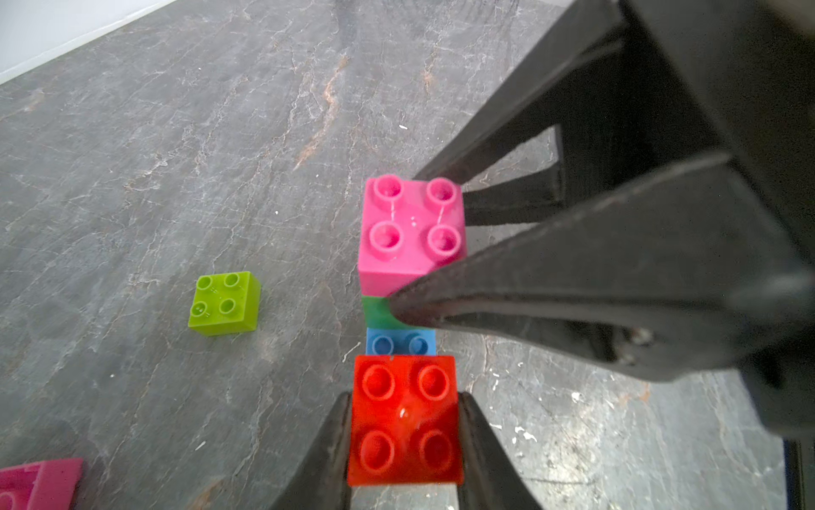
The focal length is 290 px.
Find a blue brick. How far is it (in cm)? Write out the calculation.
Location: (392, 341)
Edges: (366, 341), (435, 341)
Apparent span = 435 - 366 = 69 px
Actual span ≈ 2.7 cm
Depth = focal length · actual span / apparent span = 290 · 2.7 / 69 = 11.3 cm
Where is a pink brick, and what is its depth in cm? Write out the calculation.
Location: (414, 238)
Edges: (412, 181), (412, 281)
Apparent span = 281 - 181 = 100 px
Actual span ≈ 3.1 cm
Depth = focal length · actual span / apparent span = 290 · 3.1 / 100 = 9.0 cm
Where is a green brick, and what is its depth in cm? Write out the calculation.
Location: (227, 294)
Edges: (221, 273), (227, 333)
Apparent span = √((227 - 221)² + (333 - 273)²) = 60 px
Actual span ≈ 3.6 cm
Depth = focal length · actual span / apparent span = 290 · 3.6 / 60 = 17.4 cm
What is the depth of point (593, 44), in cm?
6.3
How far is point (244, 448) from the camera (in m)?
0.157
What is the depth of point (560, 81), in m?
0.068
